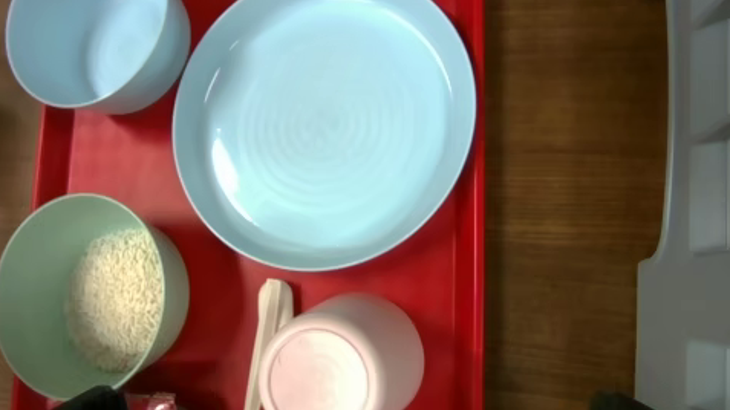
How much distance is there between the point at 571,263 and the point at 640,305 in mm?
39

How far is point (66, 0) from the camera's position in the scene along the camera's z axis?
34.3cm

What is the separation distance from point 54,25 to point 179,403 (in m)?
0.268

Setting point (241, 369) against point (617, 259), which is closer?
point (617, 259)

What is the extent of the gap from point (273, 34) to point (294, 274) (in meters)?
0.156

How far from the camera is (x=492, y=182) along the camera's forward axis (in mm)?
290

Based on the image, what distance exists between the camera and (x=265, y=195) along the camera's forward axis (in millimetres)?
313

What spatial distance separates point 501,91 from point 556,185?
6.5cm

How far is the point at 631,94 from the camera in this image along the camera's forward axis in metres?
0.283

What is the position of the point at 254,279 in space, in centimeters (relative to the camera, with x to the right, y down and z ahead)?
(-6.9, 4.6, 30.7)

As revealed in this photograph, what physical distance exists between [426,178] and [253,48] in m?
0.143

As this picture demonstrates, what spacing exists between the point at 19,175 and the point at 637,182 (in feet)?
1.362

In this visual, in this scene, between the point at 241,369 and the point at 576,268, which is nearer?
the point at 576,268

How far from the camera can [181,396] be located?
30.4cm

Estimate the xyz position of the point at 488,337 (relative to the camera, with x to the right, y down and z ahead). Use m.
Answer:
(0.070, 0.074, 0.276)

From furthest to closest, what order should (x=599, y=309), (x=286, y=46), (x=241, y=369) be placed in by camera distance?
(x=286, y=46), (x=241, y=369), (x=599, y=309)

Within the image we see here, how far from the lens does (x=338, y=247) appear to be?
295mm

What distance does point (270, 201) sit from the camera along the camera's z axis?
312 millimetres

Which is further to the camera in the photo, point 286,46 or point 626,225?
point 286,46

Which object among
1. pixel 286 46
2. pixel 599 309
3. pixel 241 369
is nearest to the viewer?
pixel 599 309

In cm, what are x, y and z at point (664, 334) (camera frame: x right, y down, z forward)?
(14.0, 6.0, 22.9)

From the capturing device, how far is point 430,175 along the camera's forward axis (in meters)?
0.291

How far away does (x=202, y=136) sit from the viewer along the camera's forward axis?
1.056 feet
